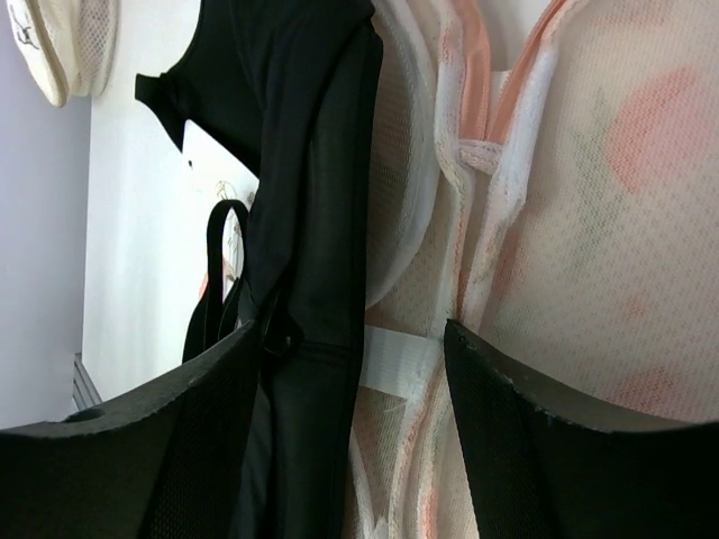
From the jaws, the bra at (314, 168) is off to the left as seen in the photo.
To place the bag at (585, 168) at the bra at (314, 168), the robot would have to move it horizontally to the left in the image.
